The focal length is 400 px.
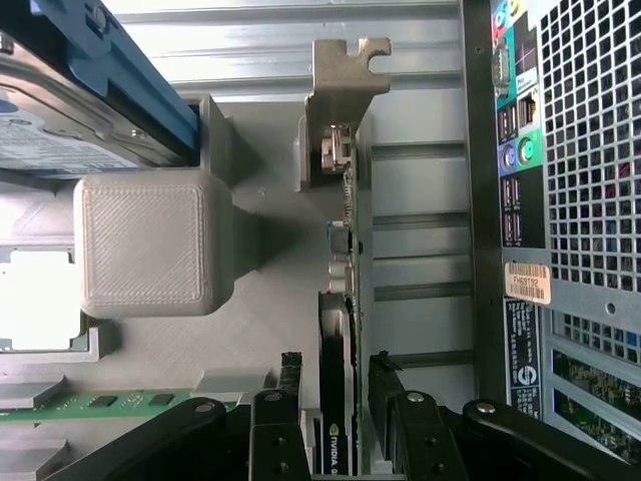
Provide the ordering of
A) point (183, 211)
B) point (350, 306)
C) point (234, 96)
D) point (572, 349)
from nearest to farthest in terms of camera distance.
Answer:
point (183, 211)
point (350, 306)
point (572, 349)
point (234, 96)

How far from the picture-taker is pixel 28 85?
0.288 ft

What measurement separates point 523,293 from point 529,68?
104 millimetres

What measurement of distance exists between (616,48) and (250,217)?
0.161 meters

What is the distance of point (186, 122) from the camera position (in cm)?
16.2

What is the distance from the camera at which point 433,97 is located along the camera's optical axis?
224mm

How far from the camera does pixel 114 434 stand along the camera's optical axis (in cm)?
21.4

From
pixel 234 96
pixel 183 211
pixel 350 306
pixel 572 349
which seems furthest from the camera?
pixel 234 96

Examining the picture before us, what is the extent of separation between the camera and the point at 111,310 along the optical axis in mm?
76

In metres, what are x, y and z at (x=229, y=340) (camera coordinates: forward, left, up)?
(0.216, 0.049, -0.052)

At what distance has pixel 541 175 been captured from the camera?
172 mm

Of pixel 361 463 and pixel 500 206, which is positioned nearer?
pixel 361 463

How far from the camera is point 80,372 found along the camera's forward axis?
212mm

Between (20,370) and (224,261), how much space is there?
204 millimetres

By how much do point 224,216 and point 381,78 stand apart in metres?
0.051

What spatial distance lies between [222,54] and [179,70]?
0.026 meters

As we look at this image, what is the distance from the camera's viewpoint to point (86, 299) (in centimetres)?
7.5

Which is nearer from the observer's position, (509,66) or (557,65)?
(557,65)

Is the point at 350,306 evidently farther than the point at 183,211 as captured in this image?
Yes

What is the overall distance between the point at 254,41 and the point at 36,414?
8.76 inches

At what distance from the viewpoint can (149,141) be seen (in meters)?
0.139

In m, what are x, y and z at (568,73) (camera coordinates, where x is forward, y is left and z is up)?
(0.152, -0.097, 0.067)

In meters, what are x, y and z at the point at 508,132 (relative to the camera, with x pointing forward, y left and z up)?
(0.196, -0.094, 0.056)
